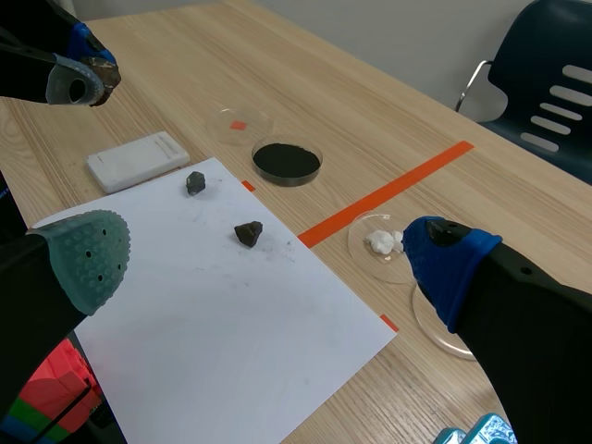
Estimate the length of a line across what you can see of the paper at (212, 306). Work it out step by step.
True size ≈ 21.2 cm
Endpoints: (90, 364), (318, 258)
Apparent size = √((318 - 90)² + (364 - 258)²) = 251 px
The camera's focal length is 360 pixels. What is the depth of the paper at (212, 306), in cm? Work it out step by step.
Distance = focal length × true size / apparent size = 360 × 21.2 / 251 = 30.4 cm
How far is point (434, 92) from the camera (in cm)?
116.7
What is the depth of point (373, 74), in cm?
65.3
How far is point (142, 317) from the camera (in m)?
0.30
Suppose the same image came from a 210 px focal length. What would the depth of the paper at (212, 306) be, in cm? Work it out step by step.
Distance = focal length × true size / apparent size = 210 × 21.2 / 251 = 17.7 cm
